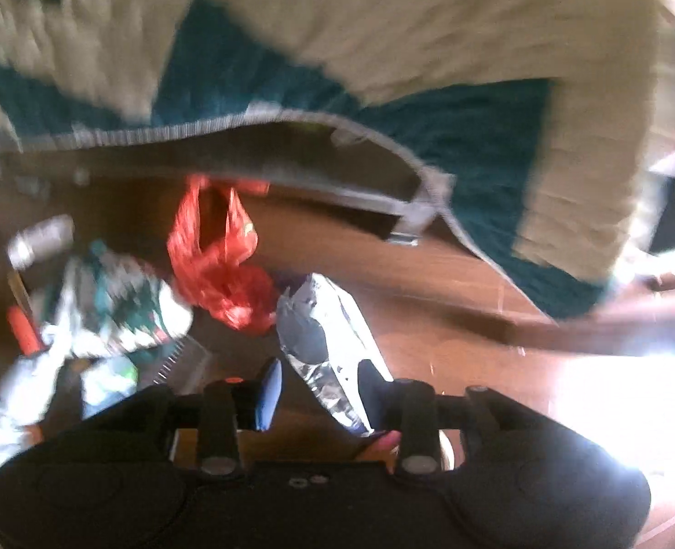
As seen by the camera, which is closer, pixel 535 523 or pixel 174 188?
pixel 535 523

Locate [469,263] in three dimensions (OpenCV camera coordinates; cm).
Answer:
(17.3, -1.6, 42.0)

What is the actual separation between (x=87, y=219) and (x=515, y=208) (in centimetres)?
51.7

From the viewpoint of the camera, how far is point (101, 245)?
1.268ft

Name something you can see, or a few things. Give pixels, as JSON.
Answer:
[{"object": "crinkled silver foil snack bag", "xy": [328, 332]}]

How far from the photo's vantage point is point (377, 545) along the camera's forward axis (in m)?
0.038

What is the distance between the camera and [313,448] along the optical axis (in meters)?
0.372

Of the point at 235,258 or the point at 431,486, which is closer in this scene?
the point at 431,486

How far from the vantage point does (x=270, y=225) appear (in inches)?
16.49

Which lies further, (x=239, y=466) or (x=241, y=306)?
(x=241, y=306)

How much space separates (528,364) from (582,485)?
421 mm

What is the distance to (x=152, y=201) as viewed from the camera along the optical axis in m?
0.406

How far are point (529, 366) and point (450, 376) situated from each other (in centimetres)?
12.0

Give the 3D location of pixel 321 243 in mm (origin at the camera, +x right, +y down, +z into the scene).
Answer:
(-20, -39, 417)

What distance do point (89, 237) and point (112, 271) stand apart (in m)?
0.096

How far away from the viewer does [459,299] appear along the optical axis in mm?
410

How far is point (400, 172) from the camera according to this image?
309mm

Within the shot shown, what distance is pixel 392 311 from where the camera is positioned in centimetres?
40.3
